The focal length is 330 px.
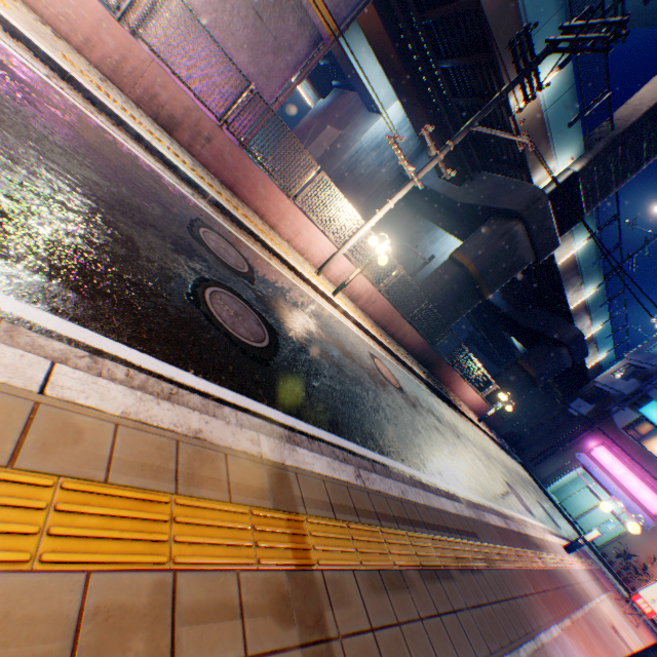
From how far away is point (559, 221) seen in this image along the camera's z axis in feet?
52.5

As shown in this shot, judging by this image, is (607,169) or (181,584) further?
(607,169)

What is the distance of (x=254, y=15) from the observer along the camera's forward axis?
27.2 ft

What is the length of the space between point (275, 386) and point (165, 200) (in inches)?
146

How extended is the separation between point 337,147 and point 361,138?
222cm

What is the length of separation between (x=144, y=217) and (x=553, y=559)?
1125 centimetres

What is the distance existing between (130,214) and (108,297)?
1.87m

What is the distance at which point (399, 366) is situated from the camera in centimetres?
1229

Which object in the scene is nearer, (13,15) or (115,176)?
(115,176)

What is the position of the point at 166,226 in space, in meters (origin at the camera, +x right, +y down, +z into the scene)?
(-2.26, -1.42, 4.58)

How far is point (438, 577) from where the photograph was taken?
10.3 ft

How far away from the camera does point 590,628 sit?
6.18 meters

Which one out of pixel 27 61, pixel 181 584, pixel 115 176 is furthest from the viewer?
pixel 27 61

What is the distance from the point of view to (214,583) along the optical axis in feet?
4.97

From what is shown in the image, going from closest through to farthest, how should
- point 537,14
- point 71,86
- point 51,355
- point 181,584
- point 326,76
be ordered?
point 181,584
point 51,355
point 71,86
point 537,14
point 326,76

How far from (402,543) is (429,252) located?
2635cm

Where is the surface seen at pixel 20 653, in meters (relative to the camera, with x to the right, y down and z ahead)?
(-0.90, 0.95, 0.96)

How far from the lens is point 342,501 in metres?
2.78

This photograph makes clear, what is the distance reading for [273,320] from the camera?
524 cm

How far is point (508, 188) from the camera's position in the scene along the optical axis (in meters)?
15.8

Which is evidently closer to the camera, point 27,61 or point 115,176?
point 115,176

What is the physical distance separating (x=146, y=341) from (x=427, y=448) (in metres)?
6.25

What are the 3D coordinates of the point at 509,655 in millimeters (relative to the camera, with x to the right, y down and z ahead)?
(1732, 3126, 3141)
